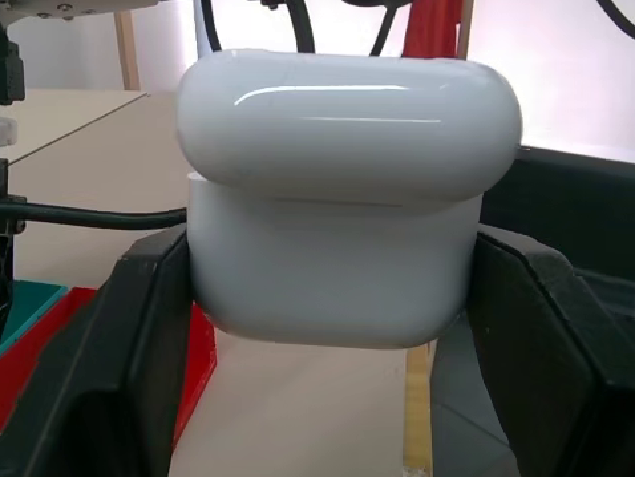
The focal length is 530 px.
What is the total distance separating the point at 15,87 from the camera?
202 millimetres

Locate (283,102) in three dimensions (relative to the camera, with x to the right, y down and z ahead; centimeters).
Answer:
(-0.5, -1.9, 7.1)

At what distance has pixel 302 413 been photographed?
225 mm

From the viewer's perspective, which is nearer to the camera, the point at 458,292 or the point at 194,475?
the point at 458,292

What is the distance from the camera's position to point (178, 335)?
0.279 ft

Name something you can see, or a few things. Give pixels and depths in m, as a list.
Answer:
- white case (346, 193): 0.077 m

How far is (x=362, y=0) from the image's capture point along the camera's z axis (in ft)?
0.779

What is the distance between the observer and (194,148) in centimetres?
7.3

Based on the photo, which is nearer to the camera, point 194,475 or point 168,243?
point 168,243

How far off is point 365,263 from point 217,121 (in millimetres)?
35

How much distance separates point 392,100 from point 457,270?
33 millimetres

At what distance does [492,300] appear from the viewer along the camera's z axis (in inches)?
3.39

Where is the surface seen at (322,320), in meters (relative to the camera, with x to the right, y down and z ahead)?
(0.001, 0.014, 0.091)

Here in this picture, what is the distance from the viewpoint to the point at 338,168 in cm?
7.3

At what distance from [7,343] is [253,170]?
0.187 metres

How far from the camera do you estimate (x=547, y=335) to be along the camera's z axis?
70 millimetres

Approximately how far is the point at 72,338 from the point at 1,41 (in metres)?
0.180
